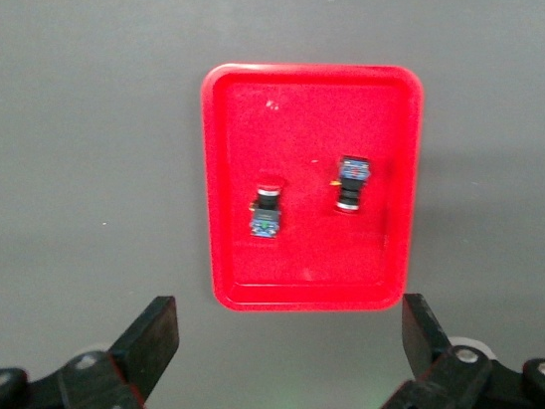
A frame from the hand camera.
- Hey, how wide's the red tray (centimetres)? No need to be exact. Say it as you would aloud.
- Twenty-seven centimetres
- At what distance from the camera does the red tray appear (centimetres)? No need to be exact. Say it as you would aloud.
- Fifty centimetres
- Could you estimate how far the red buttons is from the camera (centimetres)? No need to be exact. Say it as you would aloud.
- Fifty-one centimetres
